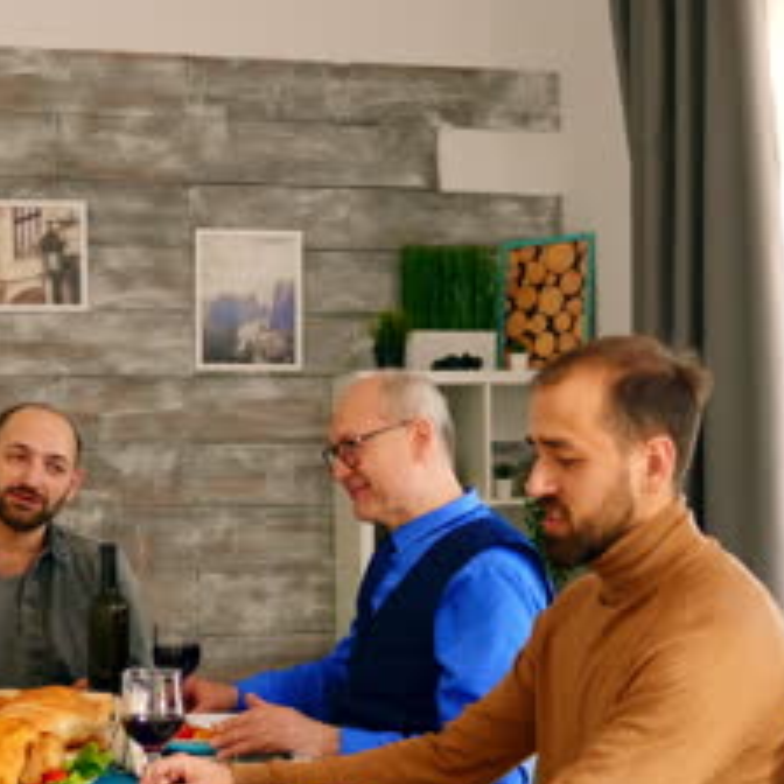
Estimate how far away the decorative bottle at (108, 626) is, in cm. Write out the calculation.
Edge pixels: (112, 542), (106, 691)
Real span ≈ 28.7 cm
Span in pixels = sqrt((112 - 106)^2 + (691 - 542)^2) = 149 px
Focal length ≈ 1600 px
Depth = focal length * real span / span in pixels = 1600 * 28.7 / 149 = 308.2 cm
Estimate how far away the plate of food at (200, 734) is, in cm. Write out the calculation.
Edge pixels: (166, 750), (233, 715)
Real span ≈ 12.7 cm
Span in pixels = sqrt((233 - 166)^2 + (750 - 715)^2) = 76 px
Depth = focal length * real span / span in pixels = 1600 * 12.7 / 76 = 267.4 cm
